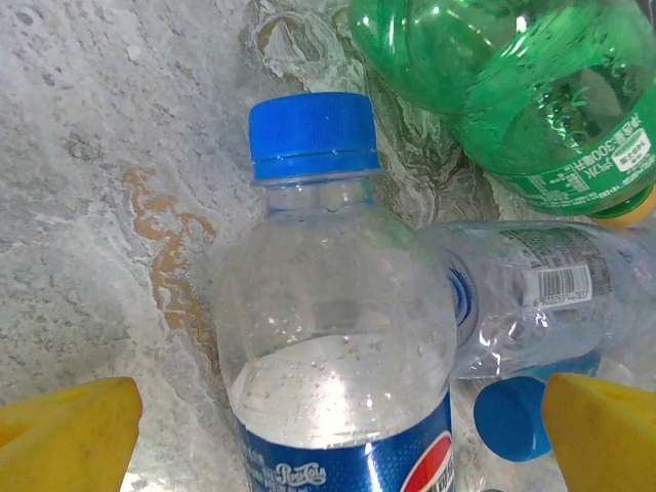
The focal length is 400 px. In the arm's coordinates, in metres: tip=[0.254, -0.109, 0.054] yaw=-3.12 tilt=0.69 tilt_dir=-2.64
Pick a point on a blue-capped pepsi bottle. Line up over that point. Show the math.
Blue-capped pepsi bottle: pixel (328, 309)
Going straight down, the gripper lands at: (338, 397)
Error right in the picture ~ -0.007 m
Error up in the picture ~ 0.024 m
Picture right, in the arm's axes = (cos(yaw), sin(yaw)) = (cos(-3.12), sin(-3.12)) = (-1.000, -0.022)
Picture up, in the arm's axes = (-sin(yaw), cos(yaw)) = (0.022, -1.000)
Move = error right * picture right + error up * picture up = -0.007 * (-1.000, -0.022) + 0.024 * (0.022, -1.000) = (0.008, -0.024) m
Target = tip + move = (0.254, -0.109) + (0.008, -0.024) = (0.262, -0.133) m
Distance to move = sqrt(0.008**2 + (-0.024)**2) = 0.025 m
Lined up to begin with (within 0.02 m)? 0.025 >= 0.02, so no
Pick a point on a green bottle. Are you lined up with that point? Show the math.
Green bottle: pixel (513, 92)
Going straight down, the gripper lands at: (338, 397)
Error right in the picture ~ 0.047 m
Error up in the picture ~ 0.071 m
Picture right, in the arm's axes = (cos(yaw), sin(yaw)) = (cos(-3.12), sin(-3.12)) = (-1.000, -0.022)
Picture up, in the arm's axes = (-sin(yaw), cos(yaw)) = (0.022, -1.000)
Move = error right * picture right + error up * picture up = 0.047 * (-1.000, -0.022) + 0.071 * (0.022, -1.000) = (-0.045, -0.072) m
Target = tip + move = (0.254, -0.109) + (-0.045, -0.072) = (0.209, -0.181) m
Distance to move = sqrt((-0.045)**2 + (-0.072)**2) = 0.085 m
Lined up (within 0.02 m)? 0.085 >= 0.02, so no
